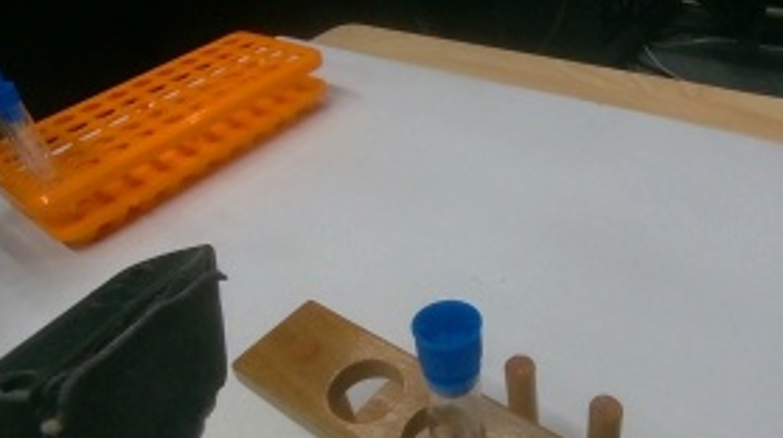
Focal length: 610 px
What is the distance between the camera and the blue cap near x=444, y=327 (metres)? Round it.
Somewhere near 0.14 m.
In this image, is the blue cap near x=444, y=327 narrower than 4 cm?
Yes
